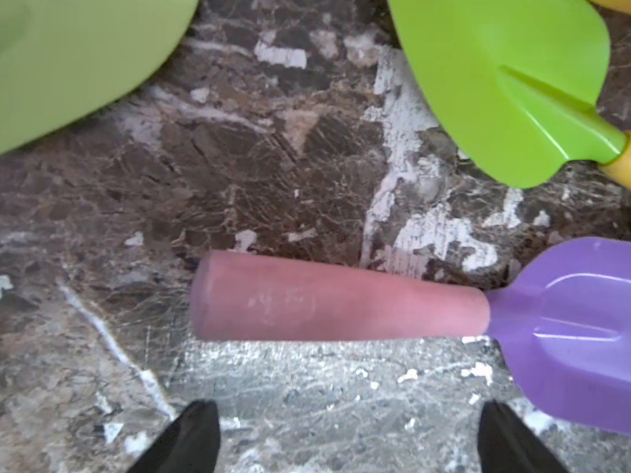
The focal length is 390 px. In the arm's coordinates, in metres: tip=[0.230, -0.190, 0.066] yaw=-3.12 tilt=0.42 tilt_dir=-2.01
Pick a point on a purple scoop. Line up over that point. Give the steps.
Purple scoop: at (609, 325)
Going straight down, the gripper lands at: (318, 327)
Offset right in the image ≈ 0.114 m
Offset up in the image ≈ -0.001 m
Image right, in the arm's axes = (cos(yaw), sin(yaw)) = (cos(-3.12), sin(-3.12)) = (-1.000, -0.022)
Image up, in the arm's axes = (-sin(yaw), cos(yaw)) = (0.022, -1.000)
Move = offset right × image right + offset up × image up = 0.114 × (-1.000, -0.022) + (-0.001) × (0.022, -1.000) = (-0.114, -0.002) m
Target = tip + move = (0.230, -0.190) + (-0.114, -0.002) = (0.116, -0.192) m
Distance to move = √((-0.114)² + (-0.002)²) = 0.114 m
Lined up before moving (within 0.02 m)? 0.114 ≥ 0.02, so no
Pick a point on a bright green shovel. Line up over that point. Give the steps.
Bright green shovel: at (505, 38)
Going straight down, the gripper lands at: (318, 327)
Offset right in the image ≈ 0.067 m
Offset up in the image ≈ 0.102 m
Image right, in the arm's axes = (cos(yaw), sin(yaw)) = (cos(-3.12), sin(-3.12)) = (-1.000, -0.022)
Image up, in the arm's axes = (-sin(yaw), cos(yaw)) = (0.022, -1.000)
Move = offset right × image right + offset up × image up = 0.067 × (-1.000, -0.022) + 0.102 × (0.022, -1.000) = (-0.065, -0.103) m
Target = tip + move = (0.230, -0.190) + (-0.065, -0.103) = (0.165, -0.293) m
Distance to move = √((-0.065)² + (-0.103)²) = 0.122 m
Lined up before moving (within 0.02 m)? 0.122 ≥ 0.02, so no
